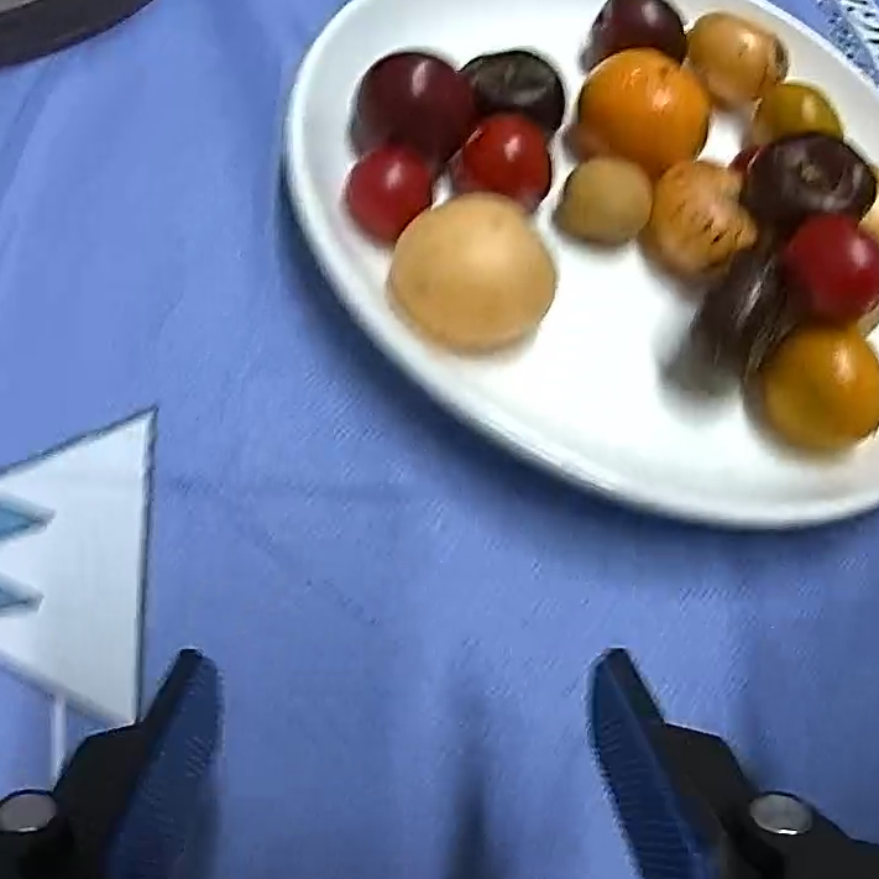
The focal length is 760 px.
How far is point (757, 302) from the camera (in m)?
0.188
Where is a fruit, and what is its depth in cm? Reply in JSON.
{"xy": [475, 267], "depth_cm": 19.2}
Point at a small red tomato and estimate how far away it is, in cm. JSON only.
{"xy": [838, 267], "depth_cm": 17.8}
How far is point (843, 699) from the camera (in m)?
0.197
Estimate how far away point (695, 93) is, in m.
0.220
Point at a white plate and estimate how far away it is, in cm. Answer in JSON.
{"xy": [585, 402], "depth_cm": 21.5}
